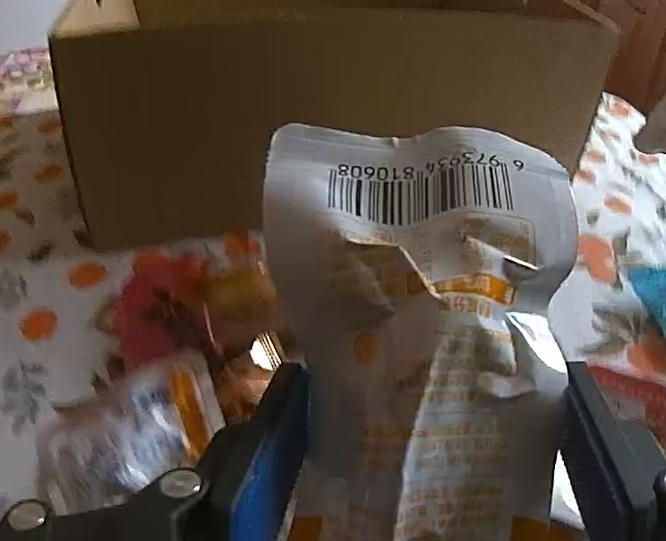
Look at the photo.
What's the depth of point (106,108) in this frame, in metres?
I'd say 0.229 m.
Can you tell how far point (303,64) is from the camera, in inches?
It's 9.4 in away.
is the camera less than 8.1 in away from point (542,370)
Yes
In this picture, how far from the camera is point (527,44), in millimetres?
259 mm, roughly.
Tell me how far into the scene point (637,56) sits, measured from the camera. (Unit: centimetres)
Approximately 152.8 cm.
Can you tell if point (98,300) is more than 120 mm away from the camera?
Yes
